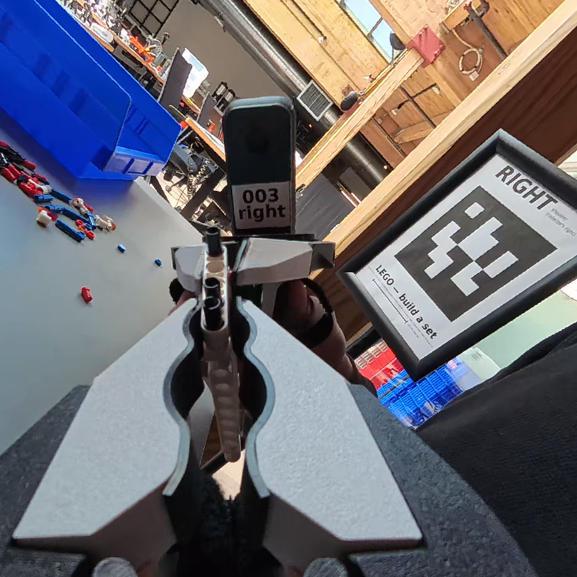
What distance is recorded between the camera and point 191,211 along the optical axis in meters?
2.980

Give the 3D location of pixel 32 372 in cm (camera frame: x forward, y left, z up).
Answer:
(18.4, 13.0, -4.3)

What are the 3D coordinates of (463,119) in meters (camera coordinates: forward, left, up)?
(0.826, -0.290, 0.279)

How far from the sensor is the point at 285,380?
9.6 centimetres

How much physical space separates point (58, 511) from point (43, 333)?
18.6 cm

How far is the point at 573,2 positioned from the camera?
85.6cm

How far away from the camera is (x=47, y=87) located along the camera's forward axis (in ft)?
1.343

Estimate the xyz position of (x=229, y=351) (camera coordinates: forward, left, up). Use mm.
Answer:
(123, 19, -21)

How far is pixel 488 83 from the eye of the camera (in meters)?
0.906

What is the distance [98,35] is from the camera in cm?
337.3

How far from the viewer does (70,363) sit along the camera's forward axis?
0.209 metres

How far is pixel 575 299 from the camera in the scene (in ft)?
8.219

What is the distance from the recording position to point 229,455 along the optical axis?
0.489ft
